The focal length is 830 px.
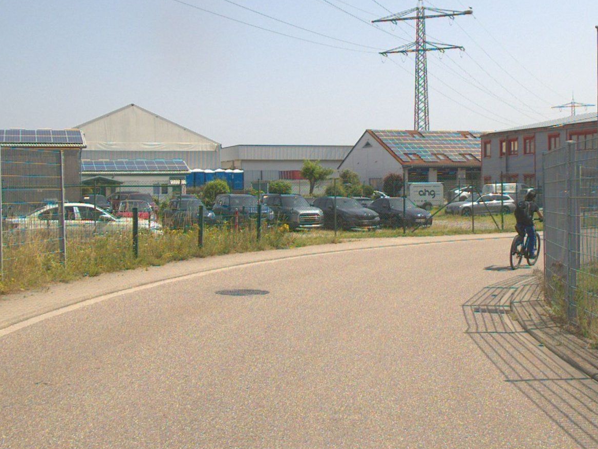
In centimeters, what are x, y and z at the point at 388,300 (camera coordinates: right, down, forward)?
(133, 107, 1227)

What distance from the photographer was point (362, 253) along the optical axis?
20.9 metres

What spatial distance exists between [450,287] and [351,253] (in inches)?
274

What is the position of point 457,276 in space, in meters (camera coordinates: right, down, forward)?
(3.07, 0.96, 15.91)

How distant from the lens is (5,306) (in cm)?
1099

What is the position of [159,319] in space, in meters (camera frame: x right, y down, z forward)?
(-1.70, 1.11, 10.28)

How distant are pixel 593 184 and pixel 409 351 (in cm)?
274

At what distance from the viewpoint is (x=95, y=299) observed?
12.0 meters

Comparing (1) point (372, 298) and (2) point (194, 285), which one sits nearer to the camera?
(1) point (372, 298)

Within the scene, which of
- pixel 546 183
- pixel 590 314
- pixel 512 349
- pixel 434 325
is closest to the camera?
pixel 512 349

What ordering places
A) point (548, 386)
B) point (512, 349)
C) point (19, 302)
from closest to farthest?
point (548, 386)
point (512, 349)
point (19, 302)

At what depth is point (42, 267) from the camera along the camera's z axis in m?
13.5

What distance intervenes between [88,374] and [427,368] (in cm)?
296

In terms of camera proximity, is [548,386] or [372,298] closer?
[548,386]

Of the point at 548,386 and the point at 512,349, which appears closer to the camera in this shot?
the point at 548,386

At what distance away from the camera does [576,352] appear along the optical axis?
317 inches

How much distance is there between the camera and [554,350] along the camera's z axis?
832 cm

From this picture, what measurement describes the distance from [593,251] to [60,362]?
5559mm

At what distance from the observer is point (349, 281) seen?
14.8 m

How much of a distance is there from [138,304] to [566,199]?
587 cm

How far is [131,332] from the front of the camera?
30.2ft

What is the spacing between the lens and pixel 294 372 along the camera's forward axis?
7.34 m

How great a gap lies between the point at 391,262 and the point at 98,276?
687cm
